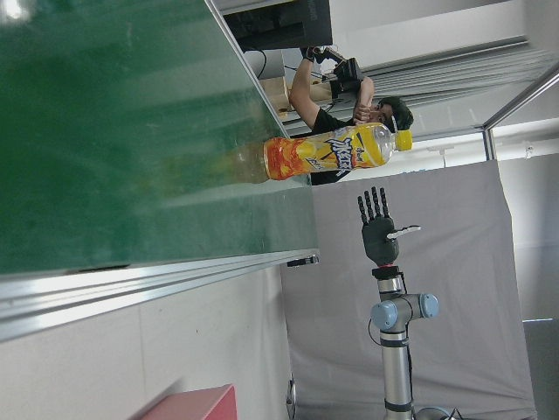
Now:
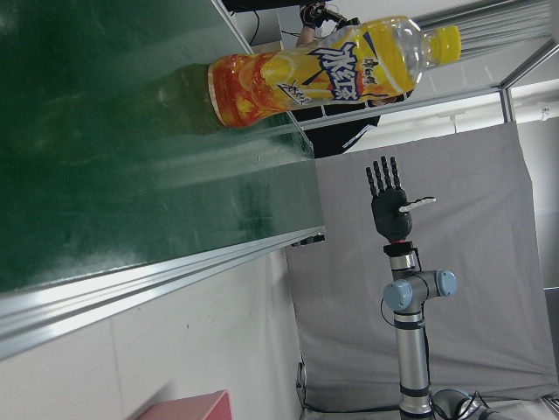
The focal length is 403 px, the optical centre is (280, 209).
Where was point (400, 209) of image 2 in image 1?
[388, 236]
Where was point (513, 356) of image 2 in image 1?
[492, 380]
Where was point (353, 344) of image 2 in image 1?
[341, 364]
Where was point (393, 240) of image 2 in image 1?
[381, 264]
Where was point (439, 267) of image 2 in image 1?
[423, 291]
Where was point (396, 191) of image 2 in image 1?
[385, 219]
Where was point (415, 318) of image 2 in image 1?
[399, 337]
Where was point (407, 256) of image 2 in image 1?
[394, 280]
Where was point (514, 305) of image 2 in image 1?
[494, 331]
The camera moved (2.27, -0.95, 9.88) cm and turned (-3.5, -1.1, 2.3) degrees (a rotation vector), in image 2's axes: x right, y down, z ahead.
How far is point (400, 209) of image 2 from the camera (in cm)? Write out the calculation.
In image 1: (388, 236)
Lens distortion: small
With the camera's turn undone = (388, 236) rotated by (3.5, 1.1, -2.3) degrees = (397, 207)
Shift in x = 397 − 400 = -3 px, too small to triangulate
Depth ≈ 121.5 cm
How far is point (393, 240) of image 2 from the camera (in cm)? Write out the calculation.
In image 1: (381, 264)
Lens distortion: small
With the camera's turn undone = (381, 264) rotated by (3.5, 1.1, -2.3) degrees = (390, 235)
Shift in y = 235 − 240 = -5 px, too small to triangulate
Depth ≈ 123.5 cm
